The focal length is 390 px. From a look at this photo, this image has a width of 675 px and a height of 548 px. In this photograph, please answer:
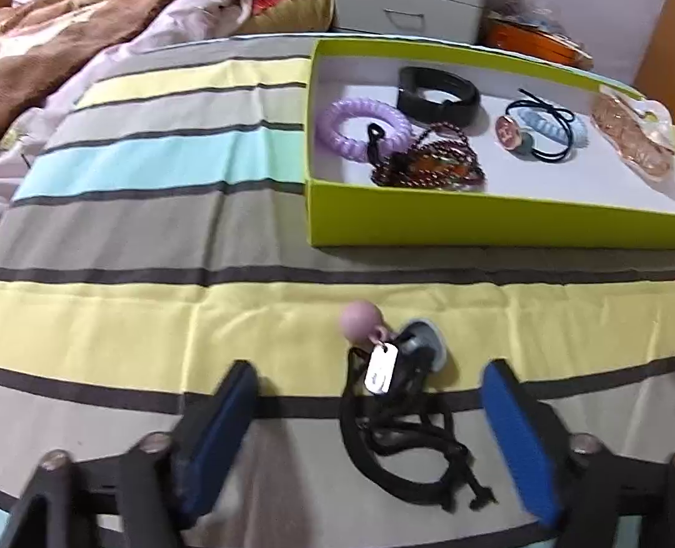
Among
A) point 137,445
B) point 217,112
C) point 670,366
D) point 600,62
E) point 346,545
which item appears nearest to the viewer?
point 137,445

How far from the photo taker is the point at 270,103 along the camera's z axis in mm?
223

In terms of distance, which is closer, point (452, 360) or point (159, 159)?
point (452, 360)

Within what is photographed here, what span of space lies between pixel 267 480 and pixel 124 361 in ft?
0.22

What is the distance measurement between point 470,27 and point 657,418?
0.97 meters

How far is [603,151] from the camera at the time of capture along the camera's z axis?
21.7 cm

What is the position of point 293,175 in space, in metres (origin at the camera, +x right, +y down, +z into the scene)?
(-0.022, -0.047, 0.182)

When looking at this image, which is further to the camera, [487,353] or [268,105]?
[268,105]

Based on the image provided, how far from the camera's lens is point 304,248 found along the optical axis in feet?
0.52

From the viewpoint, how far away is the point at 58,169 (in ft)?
0.62

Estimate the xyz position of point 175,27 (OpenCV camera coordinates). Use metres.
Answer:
(-0.255, -0.369, 0.459)

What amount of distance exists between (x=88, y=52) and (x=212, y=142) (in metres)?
0.48

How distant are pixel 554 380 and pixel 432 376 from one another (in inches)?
1.94

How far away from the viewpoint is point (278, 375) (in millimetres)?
126

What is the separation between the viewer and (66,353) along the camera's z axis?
0.12m

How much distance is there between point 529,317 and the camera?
14.1cm

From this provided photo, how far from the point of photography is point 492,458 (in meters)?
0.11

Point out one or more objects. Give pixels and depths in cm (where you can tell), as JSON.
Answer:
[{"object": "black hair tie", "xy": [405, 435]}, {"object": "striped bedspread", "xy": [124, 322], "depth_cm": 13.4}]
